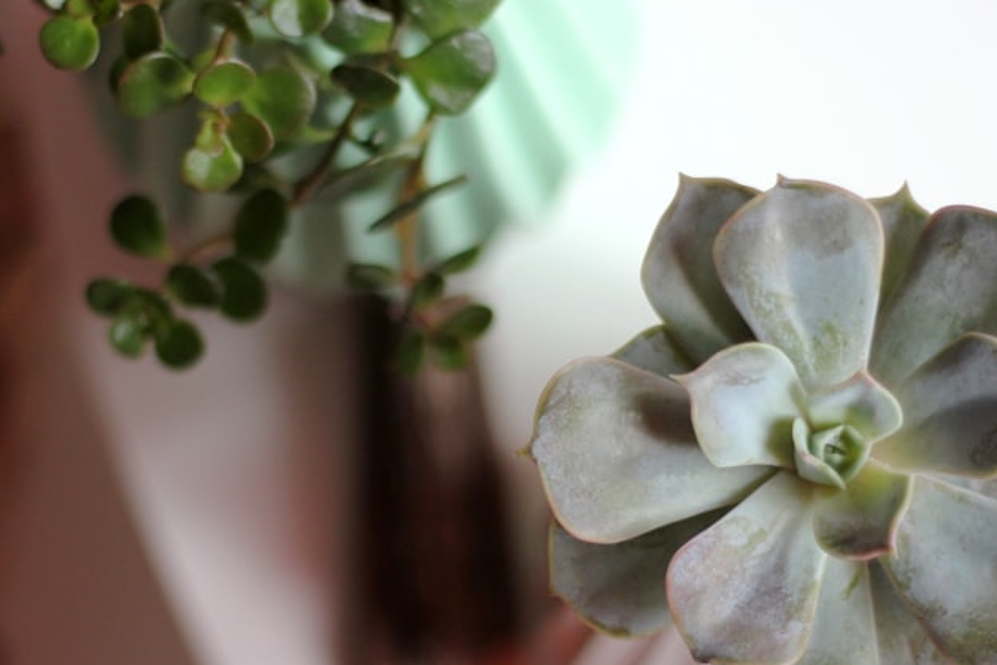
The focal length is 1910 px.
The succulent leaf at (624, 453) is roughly 2.9 centimeters across.
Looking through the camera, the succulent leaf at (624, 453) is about 31.1 centimeters away.
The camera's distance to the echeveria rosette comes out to 30.9 centimeters.
